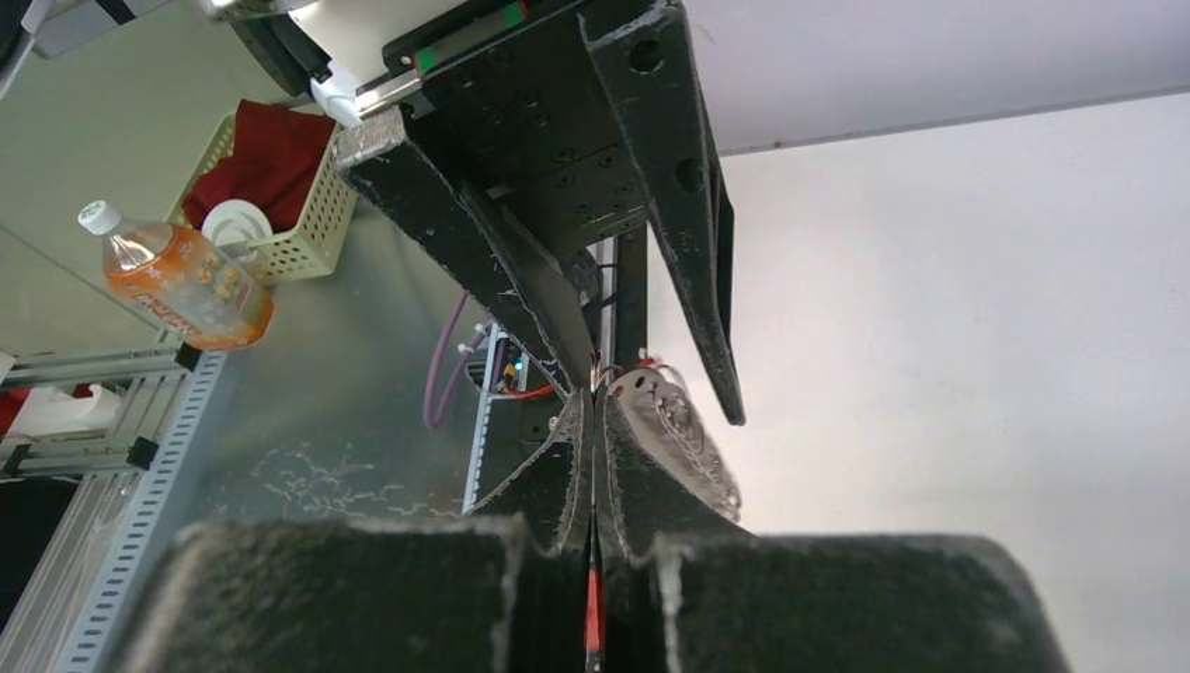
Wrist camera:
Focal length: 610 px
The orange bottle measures 9.2 cm across.
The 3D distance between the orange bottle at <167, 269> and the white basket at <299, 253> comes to 13.6 cm.
